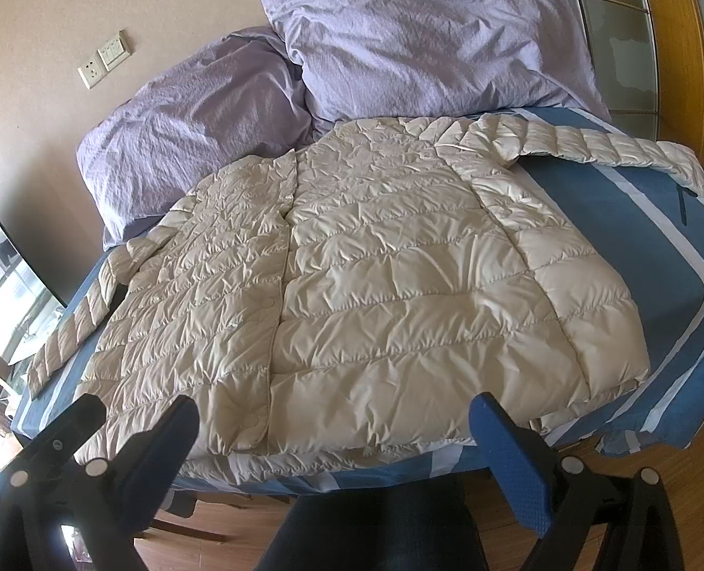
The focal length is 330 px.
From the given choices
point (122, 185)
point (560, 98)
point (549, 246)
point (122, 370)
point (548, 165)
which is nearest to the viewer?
point (549, 246)

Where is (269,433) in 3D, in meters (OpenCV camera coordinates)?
(-0.049, 0.088, 0.175)

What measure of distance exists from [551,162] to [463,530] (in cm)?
46.3

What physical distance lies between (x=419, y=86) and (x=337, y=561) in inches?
28.62

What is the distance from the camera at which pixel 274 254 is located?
30.0cm

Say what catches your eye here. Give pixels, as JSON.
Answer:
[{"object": "blue striped bedsheet", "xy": [682, 259]}]

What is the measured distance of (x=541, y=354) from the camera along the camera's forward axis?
0.524 ft

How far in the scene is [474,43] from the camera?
446 mm

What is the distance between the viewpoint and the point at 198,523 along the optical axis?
829 mm

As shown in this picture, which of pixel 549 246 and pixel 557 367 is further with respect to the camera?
pixel 549 246

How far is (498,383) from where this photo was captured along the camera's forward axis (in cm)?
15.6

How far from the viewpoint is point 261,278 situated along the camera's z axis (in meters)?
0.274

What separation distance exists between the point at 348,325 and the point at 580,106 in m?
0.674

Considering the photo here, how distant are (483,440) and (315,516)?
1.268 ft

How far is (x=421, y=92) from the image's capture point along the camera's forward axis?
0.499 metres

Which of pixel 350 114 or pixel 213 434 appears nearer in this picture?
pixel 213 434

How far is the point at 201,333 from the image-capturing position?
24.4 centimetres

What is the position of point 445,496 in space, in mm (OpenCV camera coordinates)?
(128, 274, 348)
